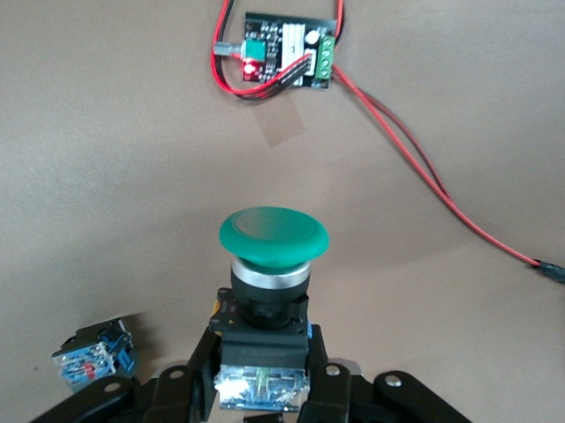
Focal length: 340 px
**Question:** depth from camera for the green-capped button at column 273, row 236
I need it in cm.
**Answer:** 13.1 cm from the camera.

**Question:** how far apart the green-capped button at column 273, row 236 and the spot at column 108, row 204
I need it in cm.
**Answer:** The distance is about 13.7 cm.

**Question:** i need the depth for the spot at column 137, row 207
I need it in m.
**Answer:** Approximately 0.216 m.

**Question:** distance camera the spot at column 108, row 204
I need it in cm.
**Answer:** 21.5 cm, roughly.

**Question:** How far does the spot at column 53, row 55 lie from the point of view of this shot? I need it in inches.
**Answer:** Approximately 7.4 in.

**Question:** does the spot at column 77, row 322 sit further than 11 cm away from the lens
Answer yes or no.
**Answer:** Yes

